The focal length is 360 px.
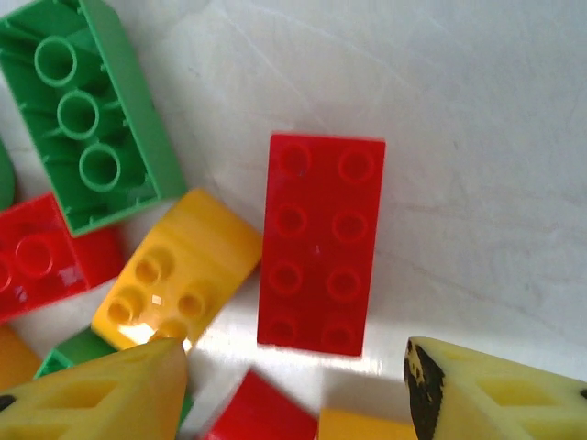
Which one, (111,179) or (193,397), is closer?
(111,179)

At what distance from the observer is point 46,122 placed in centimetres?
10.8

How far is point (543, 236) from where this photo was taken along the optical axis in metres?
0.112

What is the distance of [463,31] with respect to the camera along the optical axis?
0.350 feet

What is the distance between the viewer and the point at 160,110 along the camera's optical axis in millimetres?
121

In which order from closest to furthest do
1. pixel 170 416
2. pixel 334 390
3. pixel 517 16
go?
pixel 170 416
pixel 517 16
pixel 334 390

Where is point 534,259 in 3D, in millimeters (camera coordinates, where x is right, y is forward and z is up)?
(78, 113, -12)

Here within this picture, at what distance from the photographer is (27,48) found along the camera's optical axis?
106 millimetres

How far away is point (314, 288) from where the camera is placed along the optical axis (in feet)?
0.335

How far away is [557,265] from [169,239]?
0.121 meters

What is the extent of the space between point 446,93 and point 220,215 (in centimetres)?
8.0

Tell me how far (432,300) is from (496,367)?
4.7cm

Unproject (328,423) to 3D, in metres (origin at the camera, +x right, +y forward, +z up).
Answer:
(0.013, 0.117, -0.066)

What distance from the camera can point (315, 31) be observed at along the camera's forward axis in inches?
4.40

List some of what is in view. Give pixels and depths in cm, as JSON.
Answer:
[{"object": "flat red two-by-four brick", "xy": [321, 243], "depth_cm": 10.0}, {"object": "upturned green brick", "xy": [87, 110], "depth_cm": 10.6}, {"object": "yellow-orange brick", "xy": [179, 270], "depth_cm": 10.7}]

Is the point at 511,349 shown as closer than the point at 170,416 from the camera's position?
No

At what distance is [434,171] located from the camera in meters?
0.113
